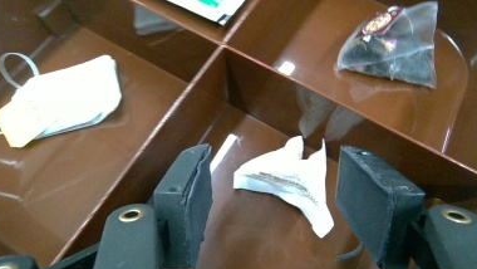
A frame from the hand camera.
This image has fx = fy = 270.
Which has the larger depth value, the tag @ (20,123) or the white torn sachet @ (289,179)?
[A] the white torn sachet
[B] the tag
[B]
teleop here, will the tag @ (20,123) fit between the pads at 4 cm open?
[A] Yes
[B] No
[A]
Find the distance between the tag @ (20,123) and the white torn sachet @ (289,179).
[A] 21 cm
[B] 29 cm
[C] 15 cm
[C]
